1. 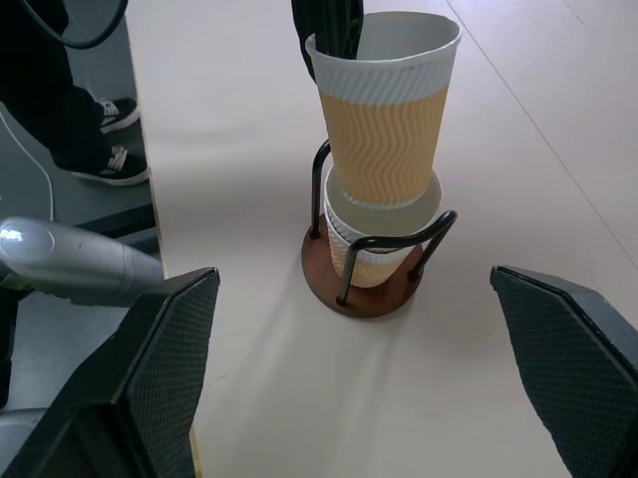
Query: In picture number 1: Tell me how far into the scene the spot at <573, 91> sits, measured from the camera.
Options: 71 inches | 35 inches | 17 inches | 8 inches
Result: 17 inches
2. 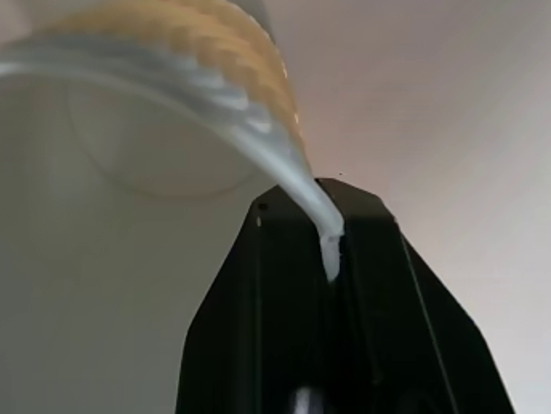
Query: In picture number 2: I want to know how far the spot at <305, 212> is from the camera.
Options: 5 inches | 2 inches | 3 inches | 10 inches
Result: 3 inches
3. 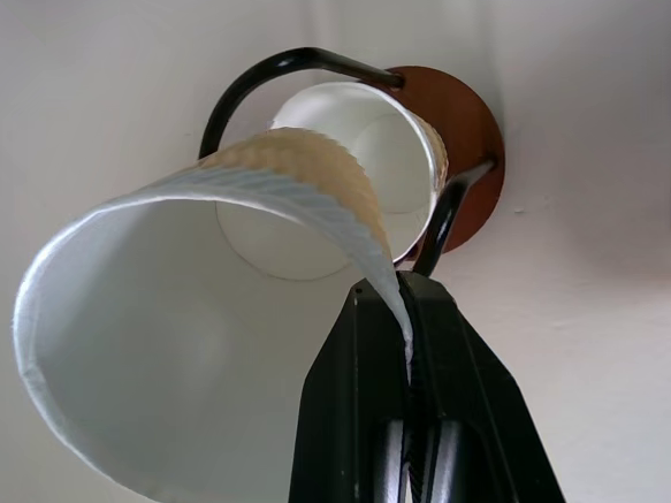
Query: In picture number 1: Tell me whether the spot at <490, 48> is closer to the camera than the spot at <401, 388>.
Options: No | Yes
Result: No
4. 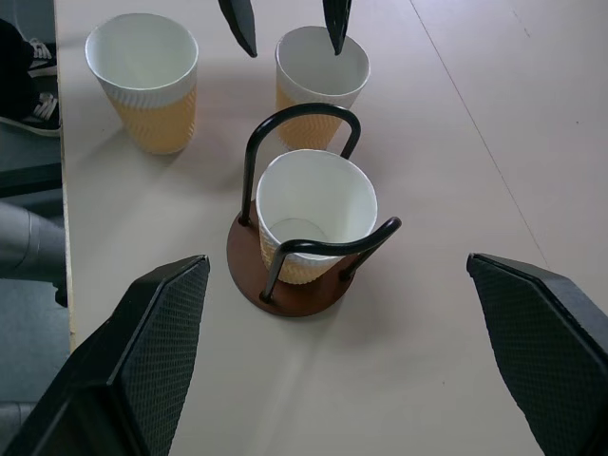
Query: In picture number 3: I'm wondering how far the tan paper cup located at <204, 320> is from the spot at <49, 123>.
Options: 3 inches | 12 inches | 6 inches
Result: 12 inches
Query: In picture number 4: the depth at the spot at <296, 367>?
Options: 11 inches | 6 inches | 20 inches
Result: 11 inches
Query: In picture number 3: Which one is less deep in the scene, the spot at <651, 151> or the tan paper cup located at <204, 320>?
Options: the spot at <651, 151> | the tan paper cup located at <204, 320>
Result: the tan paper cup located at <204, 320>
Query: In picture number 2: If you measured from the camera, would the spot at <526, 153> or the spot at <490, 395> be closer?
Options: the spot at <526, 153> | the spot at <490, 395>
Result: the spot at <490, 395>
